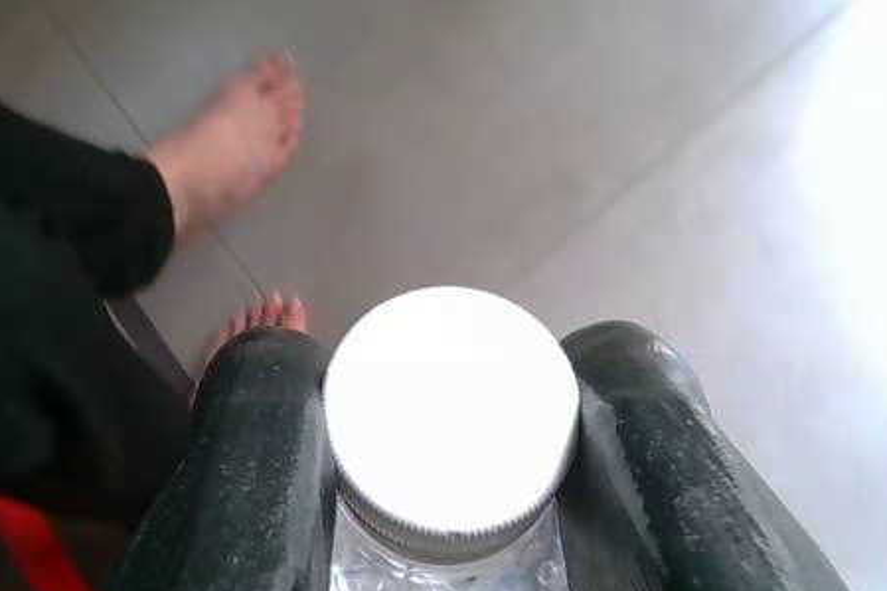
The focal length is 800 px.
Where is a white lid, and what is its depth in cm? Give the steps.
Location: (449, 388)
Endpoints: (432, 287), (474, 537)
Size in pixels = √((474 - 432)² + (537 - 287)²) = 254 px
Real size ≈ 2.8 cm
Distance = focal length · real size / size in pixels = 800 · 2.8 / 254 = 8.8 cm
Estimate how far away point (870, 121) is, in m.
0.667
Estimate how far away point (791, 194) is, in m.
0.667
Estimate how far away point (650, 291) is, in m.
0.674
